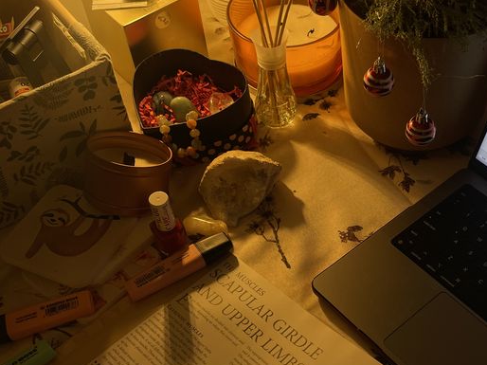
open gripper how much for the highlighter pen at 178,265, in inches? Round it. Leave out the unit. 1
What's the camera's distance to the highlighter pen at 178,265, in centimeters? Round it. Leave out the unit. 91
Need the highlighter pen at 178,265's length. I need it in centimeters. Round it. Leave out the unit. 10
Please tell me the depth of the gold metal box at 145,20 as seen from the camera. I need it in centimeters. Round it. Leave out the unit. 101
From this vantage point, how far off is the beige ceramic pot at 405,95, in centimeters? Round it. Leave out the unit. 94
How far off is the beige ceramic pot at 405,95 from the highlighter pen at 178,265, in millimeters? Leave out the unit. 261
